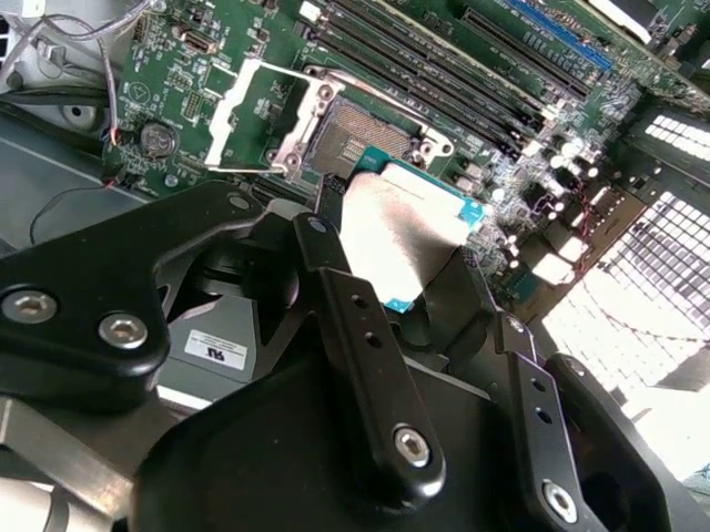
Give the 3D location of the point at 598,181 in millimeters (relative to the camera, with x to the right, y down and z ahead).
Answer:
(161, -54, 287)

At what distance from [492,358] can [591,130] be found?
22.6 centimetres

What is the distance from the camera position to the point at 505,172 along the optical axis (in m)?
0.287

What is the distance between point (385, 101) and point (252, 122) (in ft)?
0.268

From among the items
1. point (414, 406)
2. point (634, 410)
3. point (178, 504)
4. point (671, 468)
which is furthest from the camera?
point (671, 468)

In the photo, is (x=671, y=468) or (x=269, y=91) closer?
(x=269, y=91)

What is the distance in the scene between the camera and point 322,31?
23.9 cm

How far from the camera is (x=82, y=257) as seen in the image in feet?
0.231

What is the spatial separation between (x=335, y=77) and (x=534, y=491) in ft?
0.775

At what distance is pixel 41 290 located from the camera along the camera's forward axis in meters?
0.062

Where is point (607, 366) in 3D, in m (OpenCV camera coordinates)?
(0.143, 0.058, 0.245)

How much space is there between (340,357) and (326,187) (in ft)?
0.255

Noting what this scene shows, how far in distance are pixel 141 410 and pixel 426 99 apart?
24.1cm

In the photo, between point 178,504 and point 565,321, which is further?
point 565,321

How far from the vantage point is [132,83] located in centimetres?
25.4

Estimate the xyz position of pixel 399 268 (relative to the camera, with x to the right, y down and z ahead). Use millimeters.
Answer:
(16, 2, 157)

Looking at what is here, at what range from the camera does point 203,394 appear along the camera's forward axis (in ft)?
0.609

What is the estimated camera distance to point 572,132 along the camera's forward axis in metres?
0.273

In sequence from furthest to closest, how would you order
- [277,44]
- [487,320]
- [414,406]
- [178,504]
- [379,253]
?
[277,44] > [379,253] > [487,320] > [414,406] > [178,504]

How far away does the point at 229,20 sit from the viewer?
0.238 meters

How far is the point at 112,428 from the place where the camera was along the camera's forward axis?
60mm

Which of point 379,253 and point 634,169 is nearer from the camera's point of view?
point 379,253
